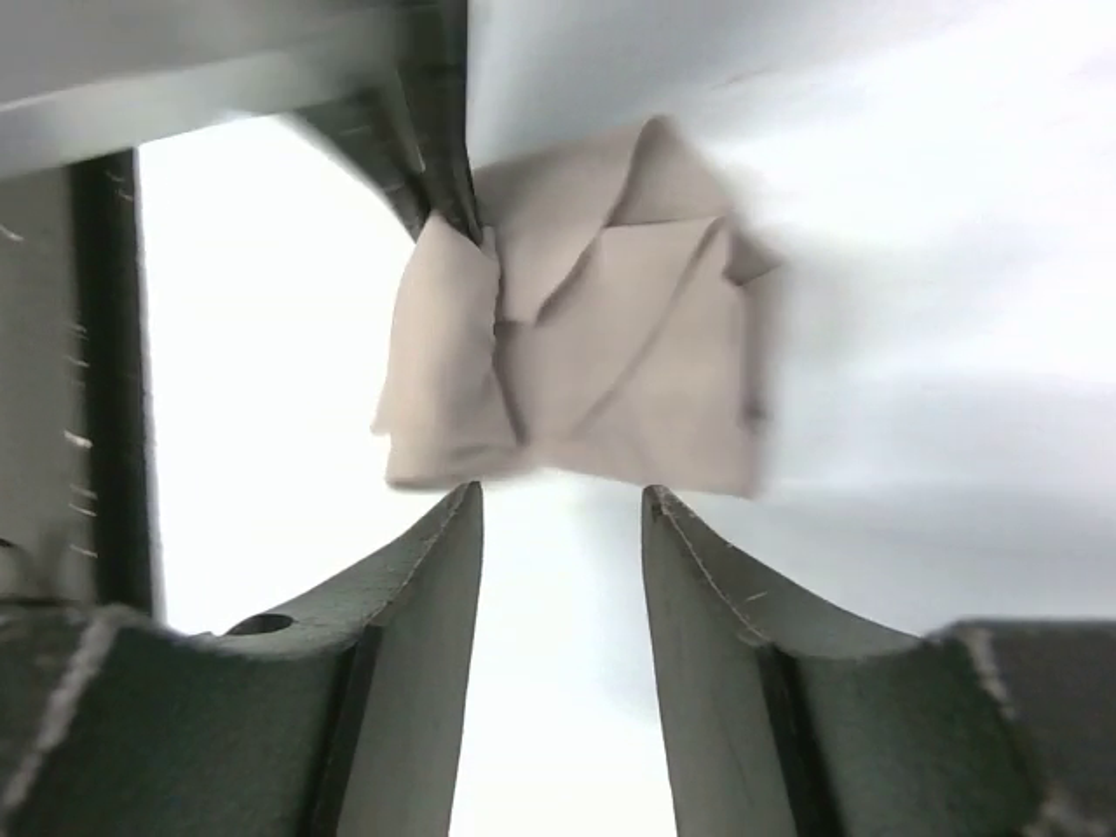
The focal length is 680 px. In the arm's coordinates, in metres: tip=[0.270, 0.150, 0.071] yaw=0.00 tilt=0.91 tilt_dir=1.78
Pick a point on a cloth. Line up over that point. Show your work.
Cloth: at (579, 340)
Going straight down, the gripper lands at: (615, 476)
Gap right in the image ≈ -0.011 m
Gap up in the image ≈ 0.042 m
Image right, in the arm's axes = (cos(yaw), sin(yaw)) = (cos(0.00), sin(0.00)) = (1.000, 0.000)
Image up, in the arm's axes = (-sin(yaw), cos(yaw)) = (0.000, 1.000)
Move = gap right * image right + gap up * image up = -0.011 * (1.000, 0.000) + 0.042 * (0.000, 1.000) = (-0.011, 0.042) m
Goal = tip + move = (0.270, 0.150) + (-0.011, 0.042) = (0.259, 0.192) m
Distance to move = sqrt((-0.011)^2 + 0.042^2) = 0.043 m
Lined up to begin with (within 0.02 m)? 0.043 >= 0.02, so no
